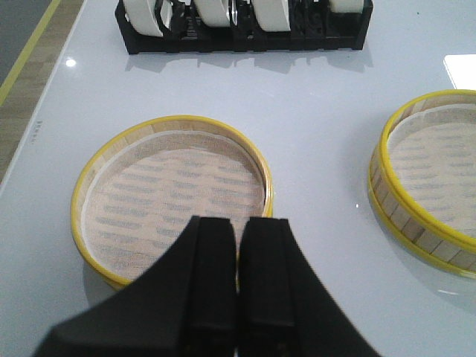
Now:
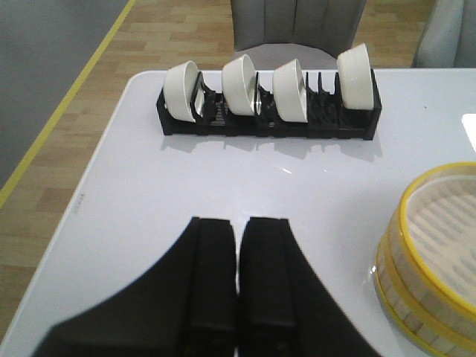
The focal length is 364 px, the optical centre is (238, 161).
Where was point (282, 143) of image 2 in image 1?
[262, 58]
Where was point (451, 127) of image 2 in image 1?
[447, 33]
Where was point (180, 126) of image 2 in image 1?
[146, 43]
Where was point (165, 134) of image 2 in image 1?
[130, 53]
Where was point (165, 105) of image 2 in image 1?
[127, 17]
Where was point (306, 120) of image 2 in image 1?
[289, 29]
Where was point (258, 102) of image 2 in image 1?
[234, 11]
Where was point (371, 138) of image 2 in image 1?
[360, 48]
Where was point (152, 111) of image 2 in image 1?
[112, 26]
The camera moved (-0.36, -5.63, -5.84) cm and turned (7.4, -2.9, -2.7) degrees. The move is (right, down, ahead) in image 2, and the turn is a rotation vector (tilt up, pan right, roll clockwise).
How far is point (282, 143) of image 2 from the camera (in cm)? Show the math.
Same point in image 1: (262, 58)
Lens distortion: small
Corrected for the turn = (262, 58) rotated by (-7.4, 2.9, 2.7) degrees = (283, 109)
Shift in y = 109 - 143 = -34 px
Pixels from centre = 109 - 161 = -52 px
Depth = (focal length * move down - pixels from centre * move ahead) / shift = (364 * (-5.63) - (-52) * (-5.84)) / (-34) = (-2049.32 - 303.68) / (-34) = -2353 / (-34) = 69.2 cm
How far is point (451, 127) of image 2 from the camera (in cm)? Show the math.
Same point in image 1: (447, 33)
Lens distortion: small
Corrected for the turn = (447, 33) rotated by (-7.4, 2.9, 2.7) degrees = (469, 91)
Shift in y = 91 - 127 = -36 px
Pixels from centre = 91 - 161 = -70 px
Depth = (focal length * move down - pixels from centre * move ahead) / shift = (364 * (-5.63) - (-70) * (-5.84)) / (-36) = (-2049.32 - 408.8) / (-36) = -2458.12 / (-36) = 68.3 cm
